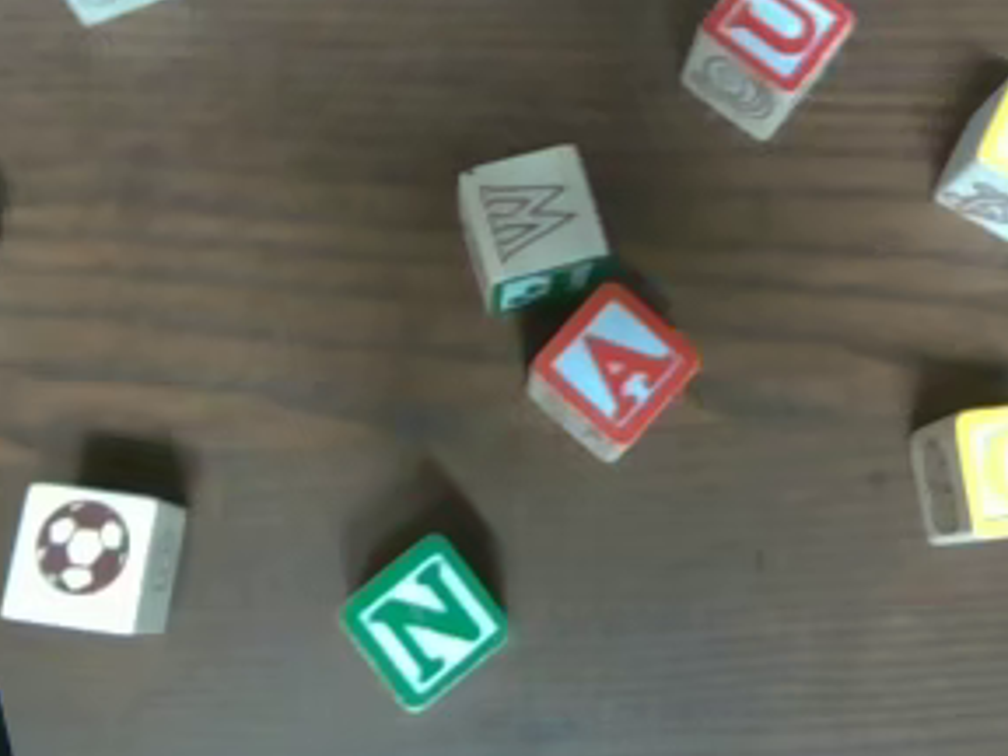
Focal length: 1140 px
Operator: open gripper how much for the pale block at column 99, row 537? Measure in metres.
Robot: ~0.036 m
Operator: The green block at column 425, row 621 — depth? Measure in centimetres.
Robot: ~25.4 cm
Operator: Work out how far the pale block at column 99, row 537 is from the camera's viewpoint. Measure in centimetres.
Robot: ~25.5 cm
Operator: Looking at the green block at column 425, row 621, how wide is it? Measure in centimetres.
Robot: ~2.9 cm
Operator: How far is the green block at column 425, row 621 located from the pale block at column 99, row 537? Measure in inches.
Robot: ~3.0 in
